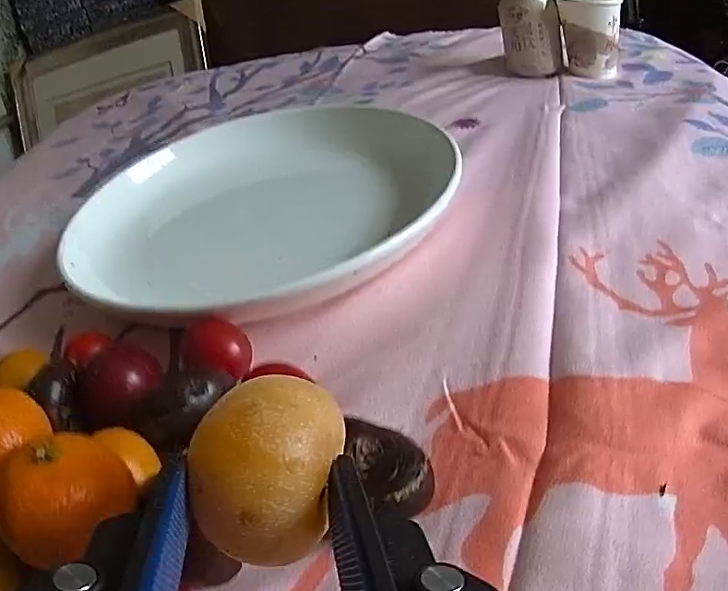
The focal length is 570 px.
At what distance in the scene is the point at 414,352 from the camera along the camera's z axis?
9.72 inches

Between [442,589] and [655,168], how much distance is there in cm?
35.3

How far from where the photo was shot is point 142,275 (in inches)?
12.97

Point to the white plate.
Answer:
[428, 222]

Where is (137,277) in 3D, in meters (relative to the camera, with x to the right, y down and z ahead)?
(-0.137, -0.012, 0.326)

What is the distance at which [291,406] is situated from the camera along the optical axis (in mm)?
120

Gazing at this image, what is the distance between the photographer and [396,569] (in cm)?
7.9

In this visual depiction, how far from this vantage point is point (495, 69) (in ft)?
1.93

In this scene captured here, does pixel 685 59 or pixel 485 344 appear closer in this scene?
pixel 485 344

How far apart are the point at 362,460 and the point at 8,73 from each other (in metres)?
1.81

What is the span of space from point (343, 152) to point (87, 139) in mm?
421

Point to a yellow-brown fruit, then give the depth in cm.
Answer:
[267,453], 10.9 cm

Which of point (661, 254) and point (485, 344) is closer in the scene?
point (485, 344)

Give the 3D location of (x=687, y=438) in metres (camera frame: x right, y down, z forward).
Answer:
(0.124, 0.050, 0.183)

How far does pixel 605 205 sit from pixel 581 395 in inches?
6.18

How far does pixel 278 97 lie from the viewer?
62.6 centimetres

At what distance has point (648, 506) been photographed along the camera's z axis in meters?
0.16

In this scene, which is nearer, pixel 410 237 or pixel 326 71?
pixel 410 237

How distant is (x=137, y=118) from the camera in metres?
0.68
